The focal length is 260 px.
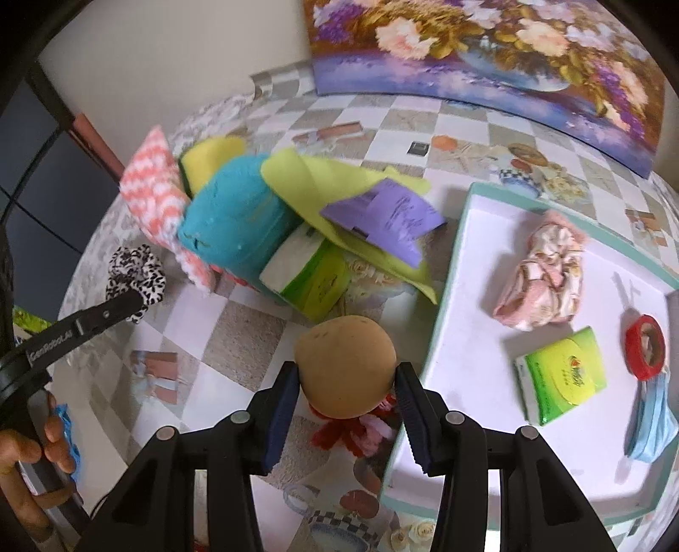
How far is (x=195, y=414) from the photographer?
0.182m

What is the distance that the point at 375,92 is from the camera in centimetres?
30.8

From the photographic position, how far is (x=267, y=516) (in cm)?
13.9

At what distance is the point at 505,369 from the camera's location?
14.6 cm

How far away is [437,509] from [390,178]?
258 mm

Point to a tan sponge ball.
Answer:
(346, 374)

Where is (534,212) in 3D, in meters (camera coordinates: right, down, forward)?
(0.156, -0.071, 0.163)

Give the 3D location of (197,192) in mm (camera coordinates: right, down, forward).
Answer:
(-115, -83, 169)

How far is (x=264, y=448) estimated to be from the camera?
0.067 meters

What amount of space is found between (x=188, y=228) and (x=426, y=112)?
316mm

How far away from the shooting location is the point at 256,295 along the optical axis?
0.213 meters

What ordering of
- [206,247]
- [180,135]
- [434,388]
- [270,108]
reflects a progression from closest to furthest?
[206,247] < [434,388] < [270,108] < [180,135]

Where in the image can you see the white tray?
[475, 271]

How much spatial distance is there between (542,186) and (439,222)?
0.468ft

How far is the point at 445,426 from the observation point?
2.83 inches

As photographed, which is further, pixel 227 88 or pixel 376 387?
pixel 227 88

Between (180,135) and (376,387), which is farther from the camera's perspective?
(180,135)

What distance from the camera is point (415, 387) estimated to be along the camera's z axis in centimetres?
9.4

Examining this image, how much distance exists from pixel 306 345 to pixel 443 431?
72 millimetres
